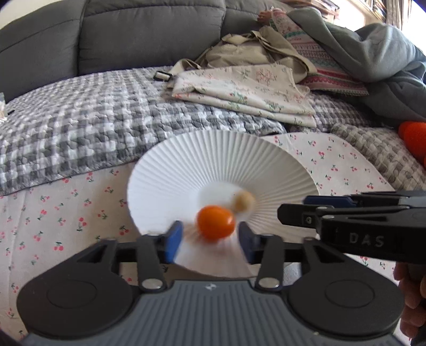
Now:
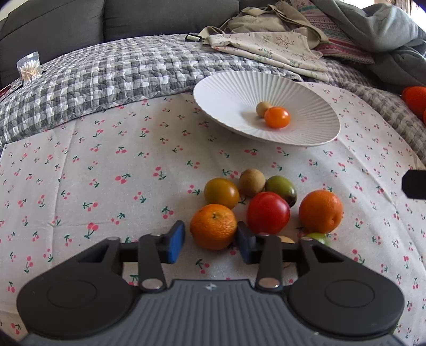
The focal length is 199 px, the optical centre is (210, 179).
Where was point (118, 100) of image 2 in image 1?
[62, 171]
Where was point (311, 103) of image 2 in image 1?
[288, 175]
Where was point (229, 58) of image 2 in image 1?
[193, 108]
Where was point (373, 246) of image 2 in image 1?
out of view
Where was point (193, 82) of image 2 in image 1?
[143, 148]
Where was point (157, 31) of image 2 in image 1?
[129, 64]
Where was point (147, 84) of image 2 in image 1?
[92, 152]
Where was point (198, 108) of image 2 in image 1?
hidden
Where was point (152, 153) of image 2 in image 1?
hidden
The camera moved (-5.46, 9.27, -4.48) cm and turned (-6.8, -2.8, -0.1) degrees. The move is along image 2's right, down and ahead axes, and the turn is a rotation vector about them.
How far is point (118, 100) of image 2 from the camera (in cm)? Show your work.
Same point in image 1: (62, 171)
Lens distortion: too large to triangulate
Depth by eye ≈ 29.0 cm
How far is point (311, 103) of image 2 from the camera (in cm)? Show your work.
Same point in image 1: (288, 175)
Lens distortion: too large to triangulate
Depth by eye ≈ 28.2 cm
